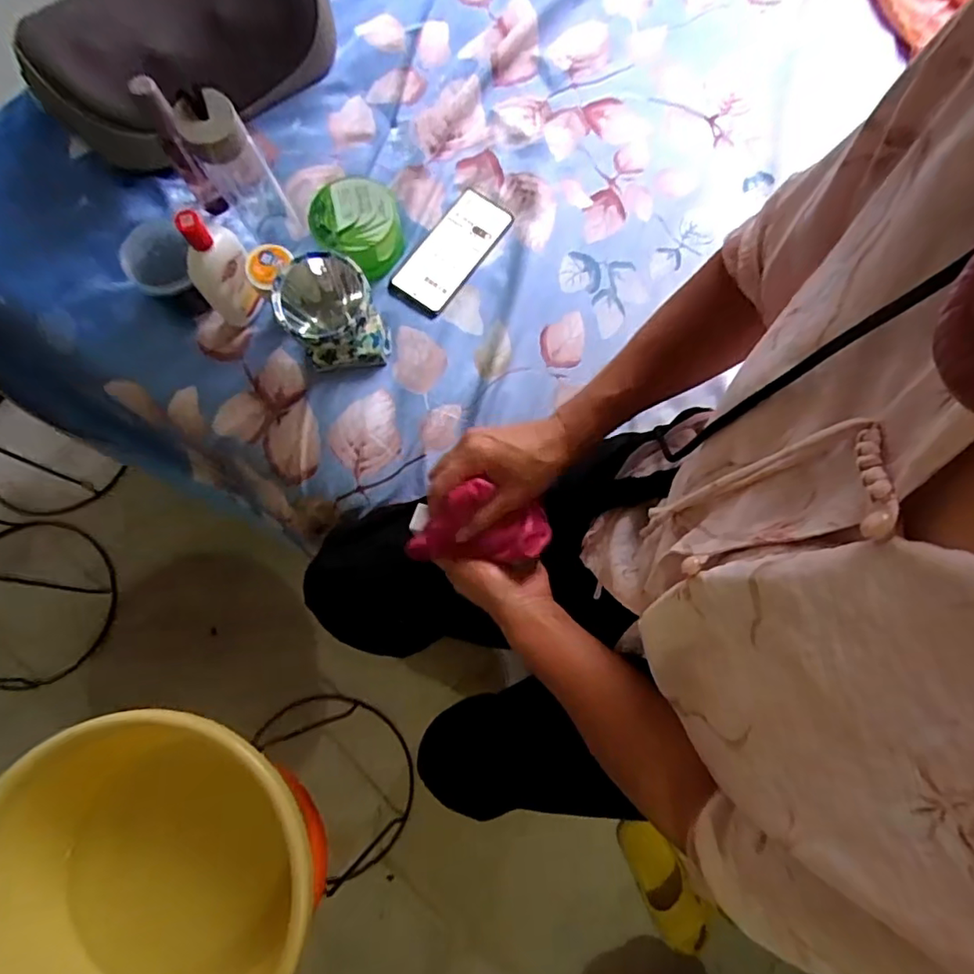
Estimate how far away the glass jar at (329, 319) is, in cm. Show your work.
Edge pixels: (326, 251), (326, 373)
Physical size parallel to the image plane ≈ 13.1 cm
Size in the image = 373 − 251 = 122 px
Focal length ≈ 570 px
Distance = focal length × physical size / size in the image = 570 × 13.1 / 122 = 61.2 cm
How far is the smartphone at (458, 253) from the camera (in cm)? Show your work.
Edge pixels: (493, 201), (409, 304)
Physical size parallel to the image plane ≈ 16.0 cm
Size in the image = √((493 − 409)² + (304 − 201)²) = 133 px
Distance = focal length × physical size / size in the image = 570 × 16.0 / 133 = 68.6 cm
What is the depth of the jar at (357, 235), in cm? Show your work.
Edge pixels: (315, 194), (403, 254)
Physical size parallel to the image plane ≈ 12.3 cm
Size in the image = √((403 − 315)² + (254 − 194)²) = 107 px
Distance = focal length × physical size / size in the image = 570 × 12.3 / 107 = 65.5 cm
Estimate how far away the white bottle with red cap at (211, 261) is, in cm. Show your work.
Edge pixels: (200, 212), (236, 328)
Physical size parallel to the image plane ≈ 12.7 cm
Size in the image = √((236 − 200)² + (328 − 212)²) = 121 px
Distance = focal length × physical size / size in the image = 570 × 12.7 / 121 = 59.8 cm
